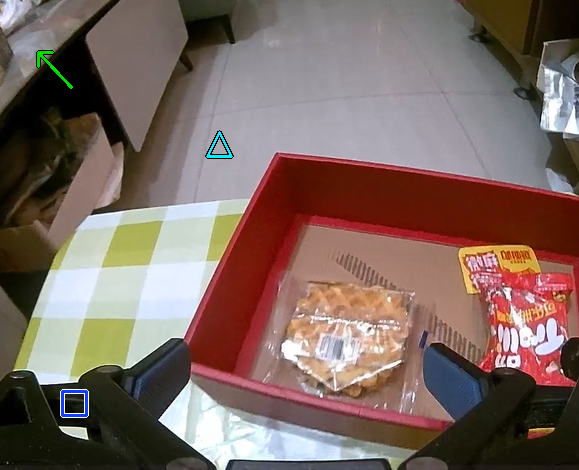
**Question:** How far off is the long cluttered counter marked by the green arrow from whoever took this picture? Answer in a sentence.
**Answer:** The camera is 19.0 inches from the long cluttered counter marked by the green arrow.

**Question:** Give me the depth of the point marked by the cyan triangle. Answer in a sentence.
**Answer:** The depth is 35.8 inches.

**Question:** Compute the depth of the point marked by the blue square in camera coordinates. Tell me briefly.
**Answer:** 3.2 inches.

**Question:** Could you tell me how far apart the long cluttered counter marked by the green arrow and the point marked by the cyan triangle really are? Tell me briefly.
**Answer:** Around 19.1 inches.

